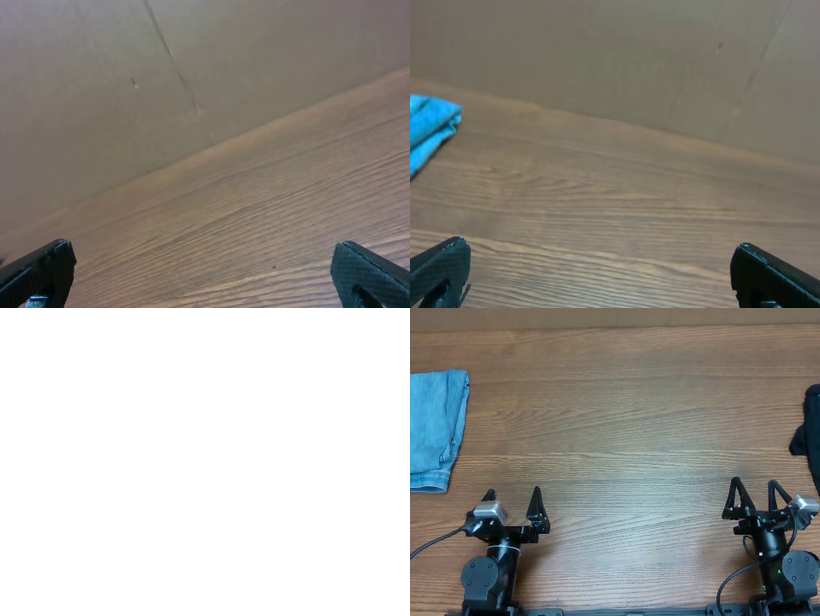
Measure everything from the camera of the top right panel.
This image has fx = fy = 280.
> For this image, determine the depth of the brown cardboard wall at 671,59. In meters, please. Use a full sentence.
The distance from the camera to the brown cardboard wall at 671,59 is 0.579 meters.
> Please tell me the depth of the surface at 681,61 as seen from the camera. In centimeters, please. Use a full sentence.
The depth of the surface at 681,61 is 58.4 centimeters.
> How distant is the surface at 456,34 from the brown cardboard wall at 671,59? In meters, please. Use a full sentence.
The distance of the brown cardboard wall at 671,59 from the surface at 456,34 is about 0.426 meters.
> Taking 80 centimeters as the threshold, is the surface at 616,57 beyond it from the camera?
Nope
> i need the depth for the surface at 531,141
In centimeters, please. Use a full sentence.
The range from the camera to the surface at 531,141 is 45.9 centimeters.
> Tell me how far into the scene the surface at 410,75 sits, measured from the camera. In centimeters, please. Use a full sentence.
The surface at 410,75 has a depth from the camera of 54.0 centimeters.
